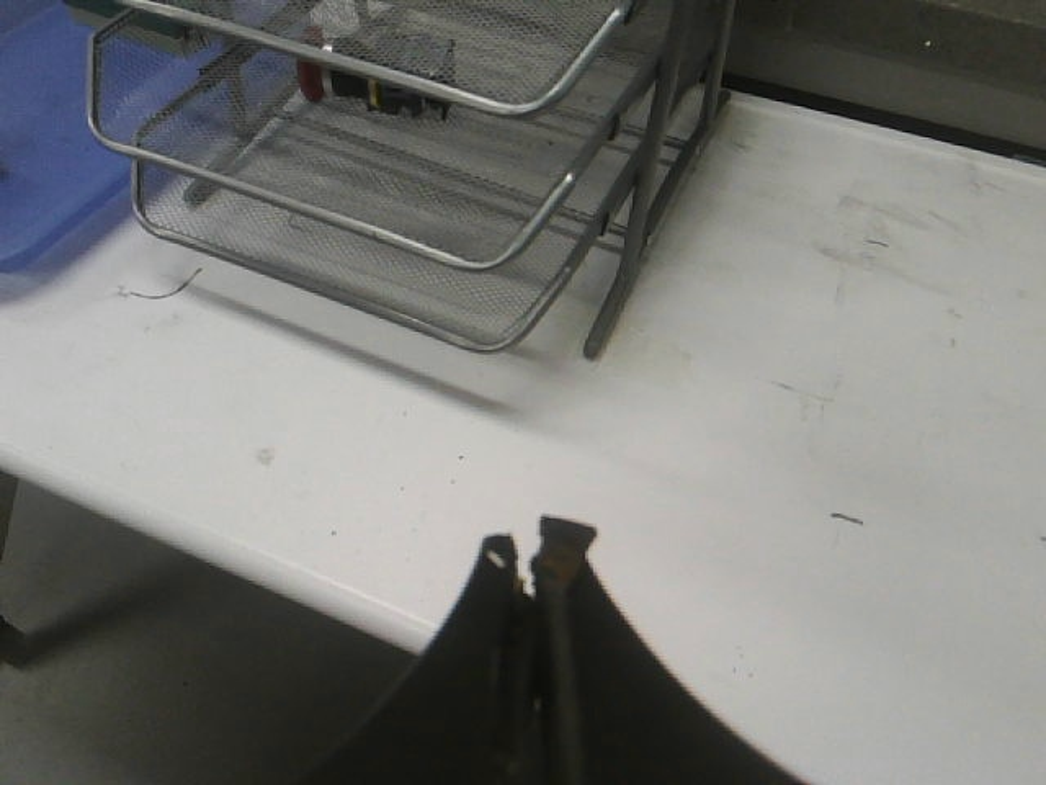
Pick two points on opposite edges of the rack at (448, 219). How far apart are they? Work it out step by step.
True size ≈ 32.8 cm
Opposite edges: (134, 178), (680, 178)
Size in the image = 680 - 134 = 546 px
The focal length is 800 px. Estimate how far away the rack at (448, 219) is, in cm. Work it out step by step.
Depth = focal length × true size / size in the image = 800 × 32.8 / 546 = 48.1 cm
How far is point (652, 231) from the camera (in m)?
0.49
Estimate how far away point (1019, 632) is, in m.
0.36
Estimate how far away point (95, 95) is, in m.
0.41
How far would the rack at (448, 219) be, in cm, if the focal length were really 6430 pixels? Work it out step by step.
Depth = focal length × true size / size in the image = 6430 × 32.8 / 546 = 386.3 cm
